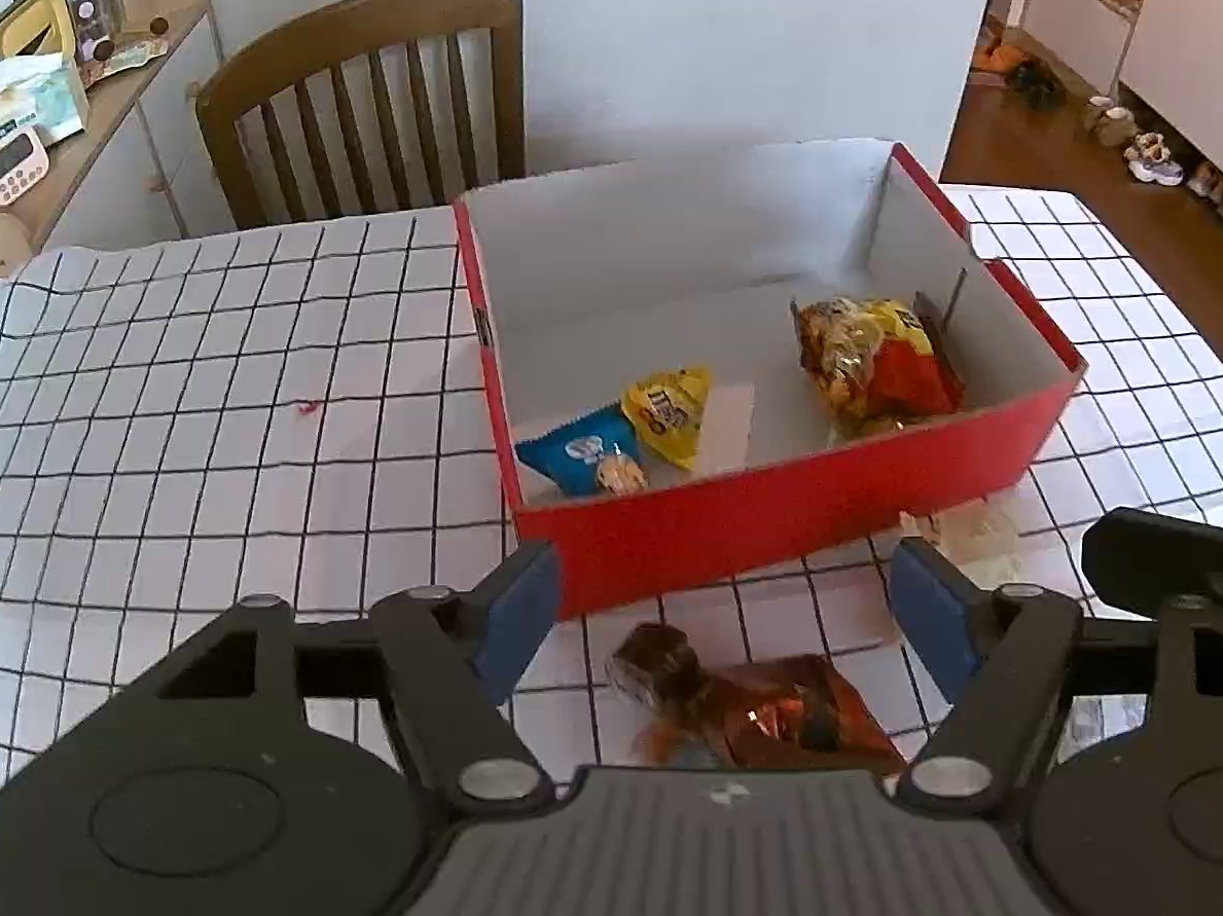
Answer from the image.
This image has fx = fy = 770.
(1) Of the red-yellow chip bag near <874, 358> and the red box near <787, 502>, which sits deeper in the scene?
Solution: The red-yellow chip bag is more distant.
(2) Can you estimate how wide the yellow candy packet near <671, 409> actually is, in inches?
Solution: I'd say 2 in.
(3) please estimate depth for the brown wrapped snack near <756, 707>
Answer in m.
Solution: Its depth is about 0.26 m.
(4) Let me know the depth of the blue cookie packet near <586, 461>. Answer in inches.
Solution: About 15 in from the camera.
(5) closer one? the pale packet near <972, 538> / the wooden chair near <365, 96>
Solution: It looks like the pale packet is nearer.
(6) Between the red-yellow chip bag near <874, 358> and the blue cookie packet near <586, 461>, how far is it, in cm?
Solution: Roughly 16 cm in a straight line.
